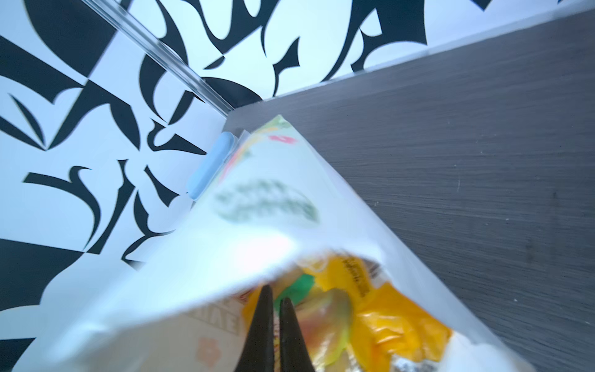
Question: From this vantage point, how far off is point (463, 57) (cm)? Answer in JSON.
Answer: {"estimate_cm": 26.5}

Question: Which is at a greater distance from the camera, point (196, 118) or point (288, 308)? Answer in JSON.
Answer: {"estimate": "point (196, 118)"}

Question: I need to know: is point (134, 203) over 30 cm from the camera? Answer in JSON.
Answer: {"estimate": true}

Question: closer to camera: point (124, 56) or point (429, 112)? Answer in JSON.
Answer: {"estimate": "point (429, 112)"}

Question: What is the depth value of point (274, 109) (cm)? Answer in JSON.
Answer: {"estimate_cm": 48.4}

